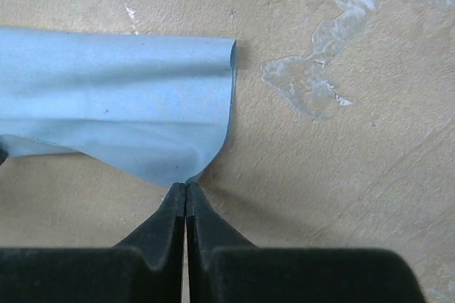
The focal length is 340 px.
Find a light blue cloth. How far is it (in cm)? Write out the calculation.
Position in the image: (142, 103)
Endpoints: (97, 157), (104, 35)
Apparent size = √((104 − 97)² + (157 − 35)²) = 122 px
Actual size ≈ 5.8 cm
Distance from the camera = focal length × actual size ÷ apparent size = 340 × 5.8 ÷ 122 = 16.2 cm
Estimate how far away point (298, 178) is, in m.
0.15
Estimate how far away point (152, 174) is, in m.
0.17
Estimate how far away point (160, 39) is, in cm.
14.6
